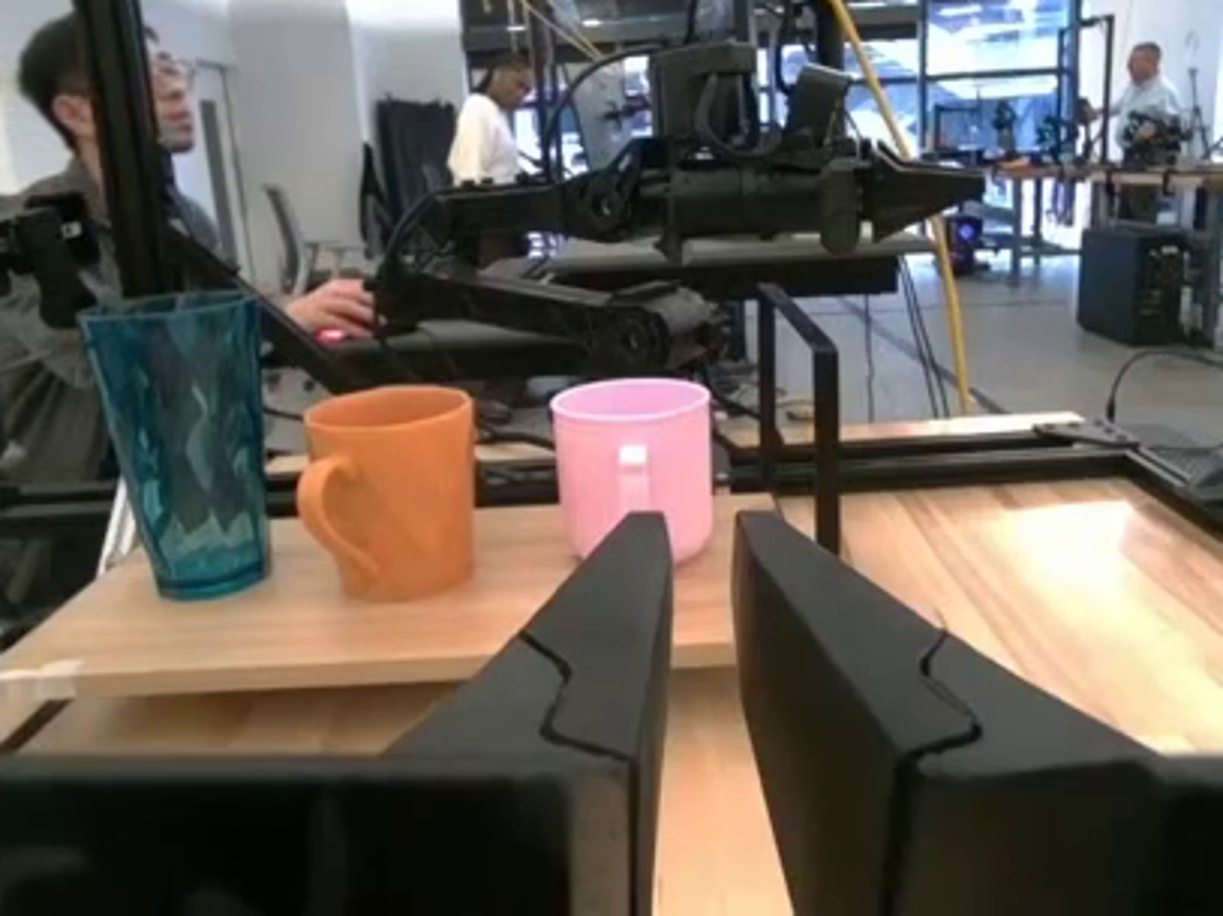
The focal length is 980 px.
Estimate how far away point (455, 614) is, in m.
0.483
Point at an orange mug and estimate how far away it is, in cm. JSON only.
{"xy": [383, 494], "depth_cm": 48.4}
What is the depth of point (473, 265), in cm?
83.0
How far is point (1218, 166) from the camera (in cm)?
390.1
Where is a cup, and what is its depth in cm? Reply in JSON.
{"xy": [169, 343], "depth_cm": 49.1}
